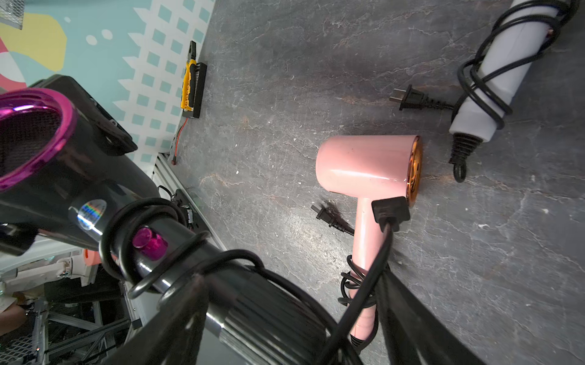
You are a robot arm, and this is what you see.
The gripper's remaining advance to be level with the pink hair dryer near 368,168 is 142 mm.
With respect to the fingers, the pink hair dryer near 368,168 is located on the right.
